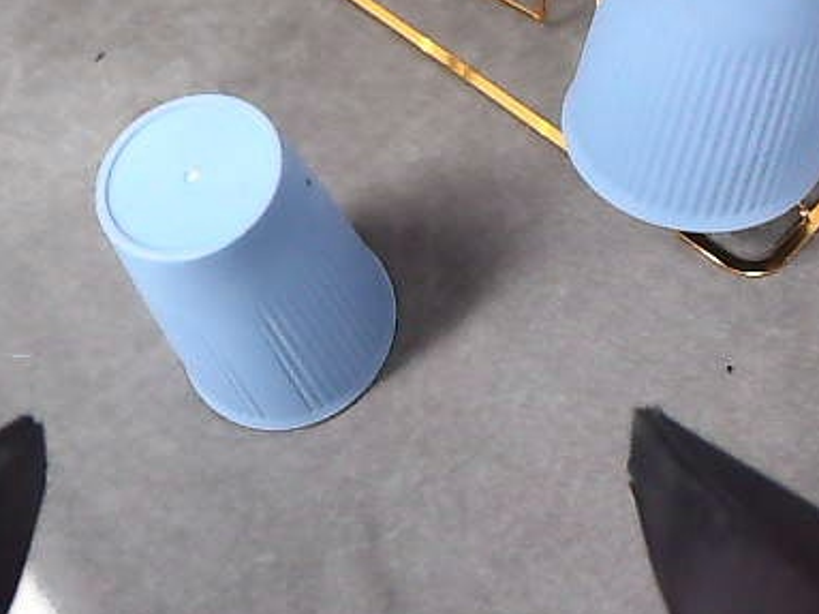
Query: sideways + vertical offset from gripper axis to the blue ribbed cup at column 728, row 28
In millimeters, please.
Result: 89 right and 31 up
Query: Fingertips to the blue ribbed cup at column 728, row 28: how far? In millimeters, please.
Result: 152
